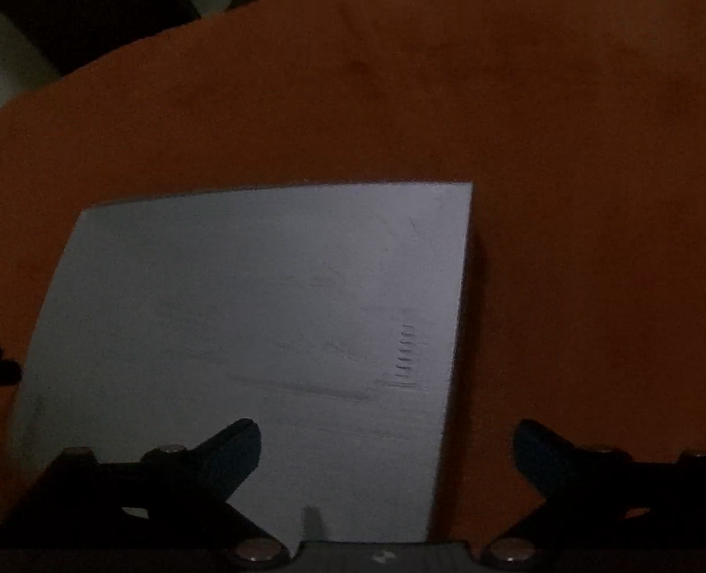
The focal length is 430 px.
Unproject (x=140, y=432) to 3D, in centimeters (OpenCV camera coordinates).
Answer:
(-12.5, 8.1, 22.0)

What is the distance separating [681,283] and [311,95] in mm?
317

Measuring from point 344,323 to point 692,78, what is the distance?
0.332 metres

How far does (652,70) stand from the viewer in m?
0.253

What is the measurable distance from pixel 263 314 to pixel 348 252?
0.187 ft

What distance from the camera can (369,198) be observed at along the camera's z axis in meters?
0.243

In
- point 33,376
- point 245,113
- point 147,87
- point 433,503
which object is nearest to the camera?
point 433,503

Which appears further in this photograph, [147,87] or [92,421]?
[147,87]

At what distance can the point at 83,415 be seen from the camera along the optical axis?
0.797 ft

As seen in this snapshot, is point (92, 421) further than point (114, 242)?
No

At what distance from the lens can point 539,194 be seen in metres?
0.246

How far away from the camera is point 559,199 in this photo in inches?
9.44

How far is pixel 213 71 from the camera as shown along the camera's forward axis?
43.4 cm

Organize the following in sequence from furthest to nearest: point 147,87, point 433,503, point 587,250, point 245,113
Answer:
point 147,87, point 245,113, point 587,250, point 433,503

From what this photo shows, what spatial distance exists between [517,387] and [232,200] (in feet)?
0.693

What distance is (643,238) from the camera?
0.212m

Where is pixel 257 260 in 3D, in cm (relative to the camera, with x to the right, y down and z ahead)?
(-5.6, -1.6, 25.0)

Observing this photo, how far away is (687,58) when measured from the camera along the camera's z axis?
24.7 centimetres

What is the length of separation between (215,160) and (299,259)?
0.180 metres

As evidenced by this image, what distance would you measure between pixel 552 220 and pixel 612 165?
0.062m

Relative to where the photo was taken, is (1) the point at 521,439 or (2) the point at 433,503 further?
(2) the point at 433,503

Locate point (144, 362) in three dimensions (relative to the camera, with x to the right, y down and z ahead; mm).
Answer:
(-130, 44, 246)

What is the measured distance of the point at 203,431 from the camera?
209mm
